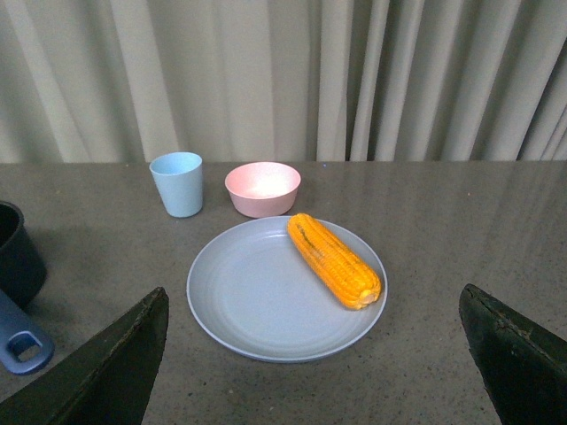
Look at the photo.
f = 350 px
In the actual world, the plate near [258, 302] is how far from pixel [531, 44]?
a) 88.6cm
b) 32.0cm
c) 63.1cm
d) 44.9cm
c
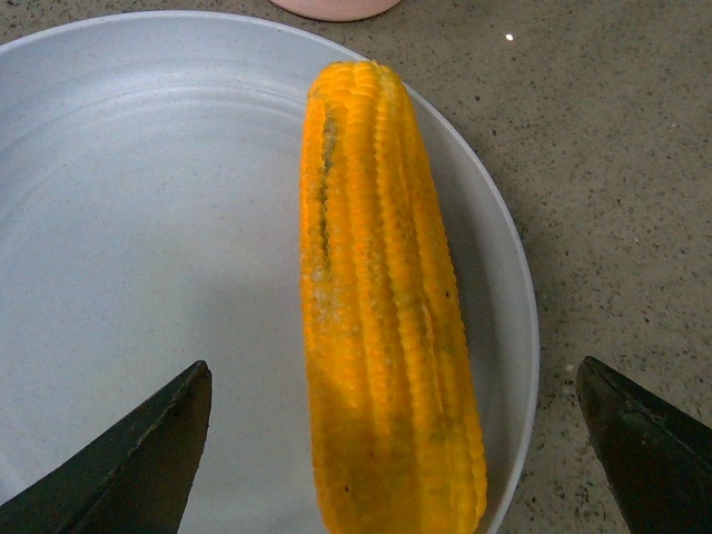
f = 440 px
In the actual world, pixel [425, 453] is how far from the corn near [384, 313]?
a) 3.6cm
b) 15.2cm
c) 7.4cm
a
